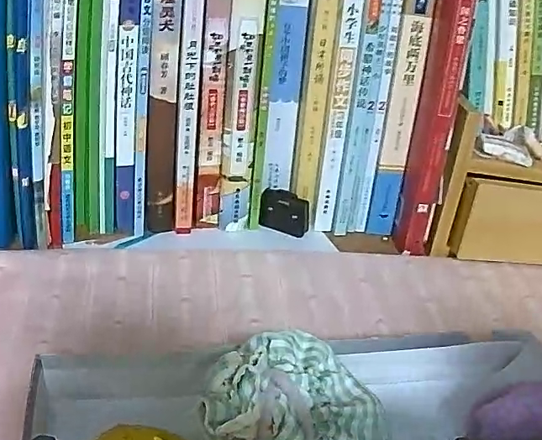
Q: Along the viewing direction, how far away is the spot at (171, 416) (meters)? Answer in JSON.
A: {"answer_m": 0.314}
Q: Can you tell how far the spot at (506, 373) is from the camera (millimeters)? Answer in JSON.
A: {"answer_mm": 370}
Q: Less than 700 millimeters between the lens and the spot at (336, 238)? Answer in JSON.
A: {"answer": true}
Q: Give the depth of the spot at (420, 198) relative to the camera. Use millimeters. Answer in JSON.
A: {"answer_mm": 482}
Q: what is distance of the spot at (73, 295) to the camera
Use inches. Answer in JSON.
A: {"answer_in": 15.8}
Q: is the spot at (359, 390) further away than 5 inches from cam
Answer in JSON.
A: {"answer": true}
